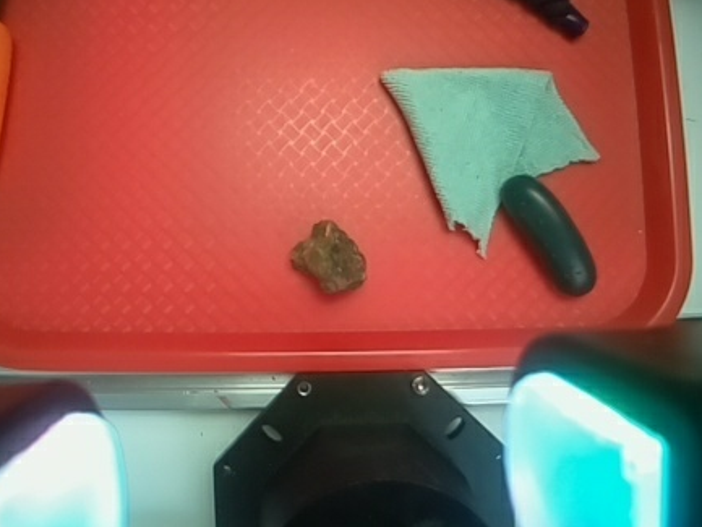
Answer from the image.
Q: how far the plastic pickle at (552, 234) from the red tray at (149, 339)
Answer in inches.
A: Roughly 8.6 inches in a straight line.
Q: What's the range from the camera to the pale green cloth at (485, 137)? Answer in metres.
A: Roughly 0.289 metres from the viewpoint.
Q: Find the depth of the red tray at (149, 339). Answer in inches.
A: Close to 11.1 inches.
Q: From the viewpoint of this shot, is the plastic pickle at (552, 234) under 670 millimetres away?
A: yes
